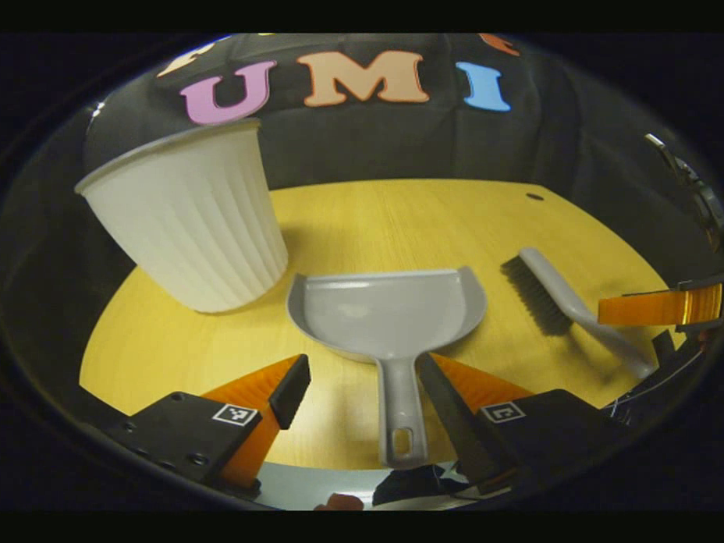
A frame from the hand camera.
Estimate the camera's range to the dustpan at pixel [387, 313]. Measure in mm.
227

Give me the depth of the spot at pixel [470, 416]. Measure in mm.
72

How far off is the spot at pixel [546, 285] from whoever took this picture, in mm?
186

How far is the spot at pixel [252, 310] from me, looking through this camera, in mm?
240

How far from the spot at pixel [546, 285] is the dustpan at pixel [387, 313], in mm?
159

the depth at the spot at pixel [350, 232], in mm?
358

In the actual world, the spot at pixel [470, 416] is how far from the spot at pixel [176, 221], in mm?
215

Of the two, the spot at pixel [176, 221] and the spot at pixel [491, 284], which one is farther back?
spot at pixel [491, 284]

